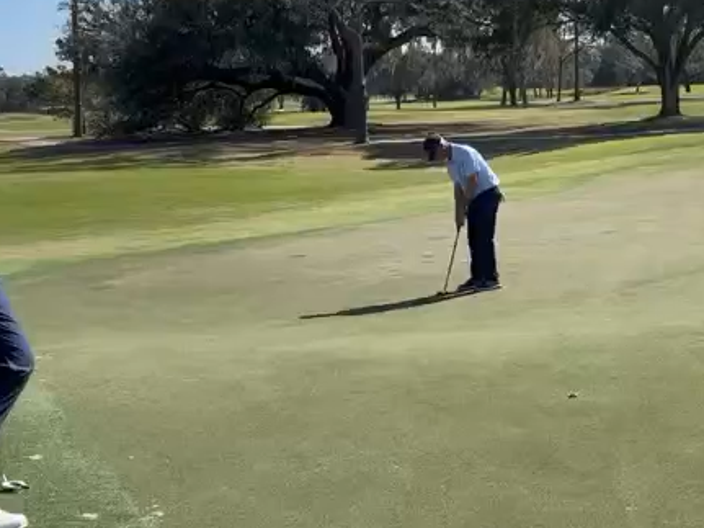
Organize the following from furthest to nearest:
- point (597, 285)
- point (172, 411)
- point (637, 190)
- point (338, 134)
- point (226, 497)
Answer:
1. point (338, 134)
2. point (637, 190)
3. point (597, 285)
4. point (172, 411)
5. point (226, 497)

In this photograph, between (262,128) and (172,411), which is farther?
(262,128)

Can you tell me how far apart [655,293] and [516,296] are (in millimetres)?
1521

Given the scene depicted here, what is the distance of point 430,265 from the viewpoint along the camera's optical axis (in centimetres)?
1522

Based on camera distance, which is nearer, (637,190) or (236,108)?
(637,190)

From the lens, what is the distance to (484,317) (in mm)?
10962

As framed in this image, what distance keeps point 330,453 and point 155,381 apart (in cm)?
235

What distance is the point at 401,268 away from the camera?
15.1 metres

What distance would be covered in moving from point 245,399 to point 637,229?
10786mm

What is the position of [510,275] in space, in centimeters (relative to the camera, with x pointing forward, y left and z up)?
(1383, -192, -14)

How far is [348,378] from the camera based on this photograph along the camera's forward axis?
7883mm

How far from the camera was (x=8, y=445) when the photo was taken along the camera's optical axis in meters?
6.66

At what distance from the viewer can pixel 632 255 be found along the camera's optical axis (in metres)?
14.4

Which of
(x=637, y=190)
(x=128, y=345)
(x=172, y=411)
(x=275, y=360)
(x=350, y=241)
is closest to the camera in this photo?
(x=172, y=411)

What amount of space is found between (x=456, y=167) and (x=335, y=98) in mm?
55031

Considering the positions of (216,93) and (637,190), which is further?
(216,93)

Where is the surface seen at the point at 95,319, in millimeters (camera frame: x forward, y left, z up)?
(12838, 2762, -594)

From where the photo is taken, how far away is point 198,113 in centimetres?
6694

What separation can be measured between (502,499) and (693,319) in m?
4.81

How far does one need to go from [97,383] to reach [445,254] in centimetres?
857

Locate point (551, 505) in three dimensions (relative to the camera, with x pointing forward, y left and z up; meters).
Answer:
(5.26, -0.92, -1.11)

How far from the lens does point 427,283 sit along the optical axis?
13809 mm

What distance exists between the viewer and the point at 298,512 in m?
5.35
